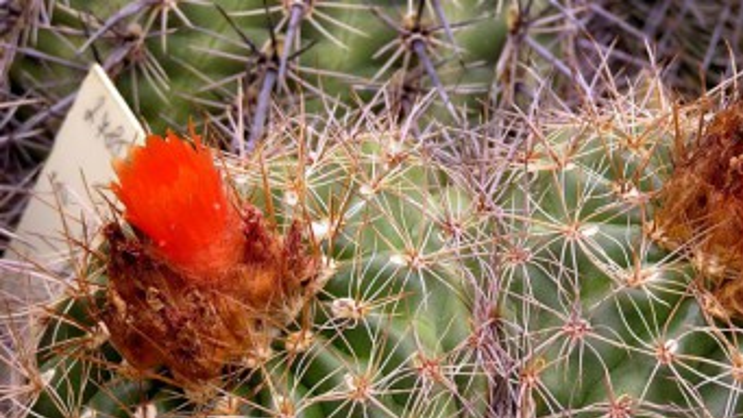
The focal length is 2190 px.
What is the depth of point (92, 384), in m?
0.35
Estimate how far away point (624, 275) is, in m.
0.35
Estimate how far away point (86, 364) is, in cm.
35.2
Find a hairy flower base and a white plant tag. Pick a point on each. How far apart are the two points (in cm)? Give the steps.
Hairy flower base: pixel (741, 236), depth ≈ 34.6 cm
White plant tag: pixel (77, 173), depth ≈ 40.1 cm
Gap across the image ≈ 11.6 cm
Depth gap = 40.1 - 34.6 = 5.5 cm
Total distance = √(gap across the image² + depth gap²) = √(11.6² + 5.5²) = 12.8 cm
